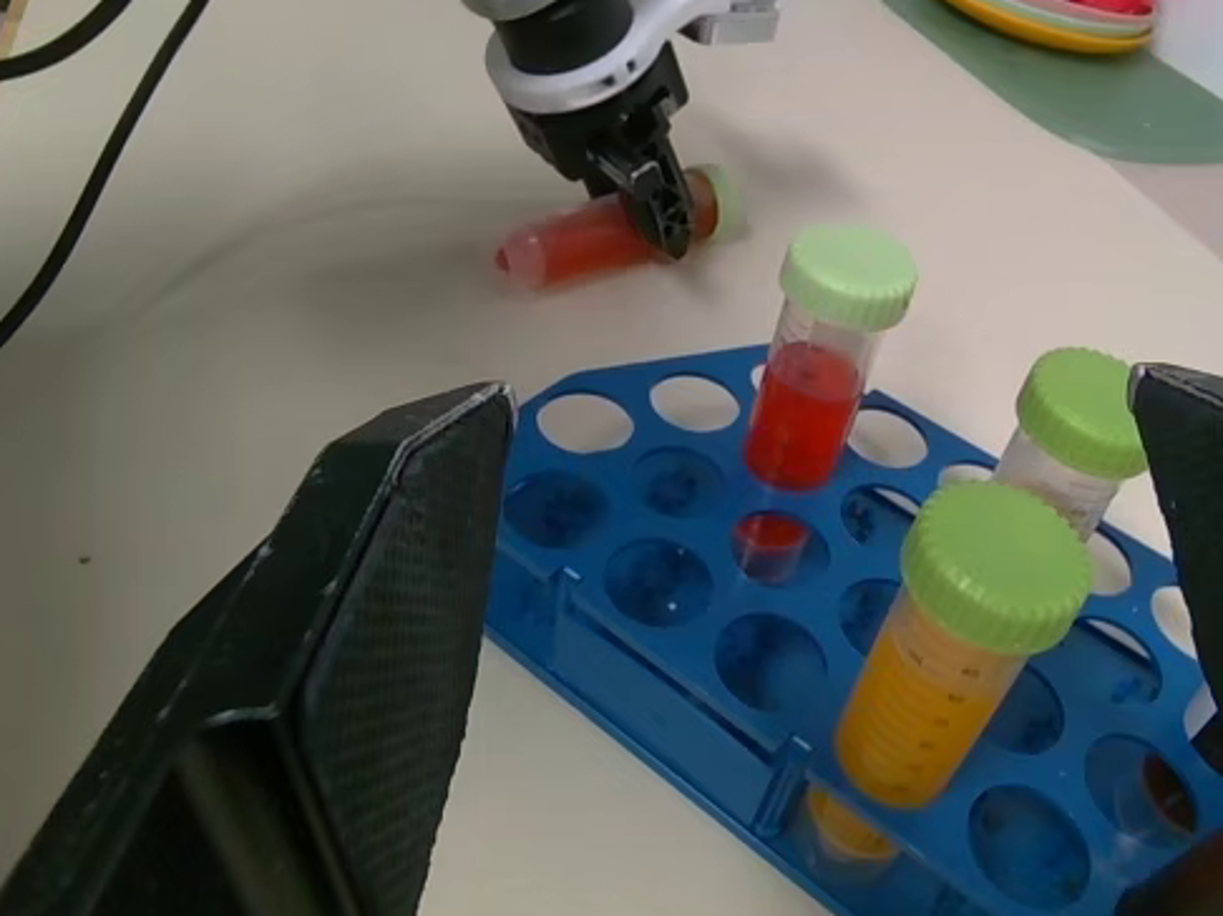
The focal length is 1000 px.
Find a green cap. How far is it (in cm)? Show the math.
Pixel: (995, 569)
Edges: (914, 525), (1080, 608)
Span in the image = sqrt((1080 - 914)^2 + (608 - 525)^2) = 186 px
Real span ≈ 3.3 cm
Depth = focal length * real span / span in the image = 1000 * 3.3 / 186 = 17.7 cm
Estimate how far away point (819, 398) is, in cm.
26.9
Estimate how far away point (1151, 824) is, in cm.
23.2
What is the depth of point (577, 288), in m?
0.411
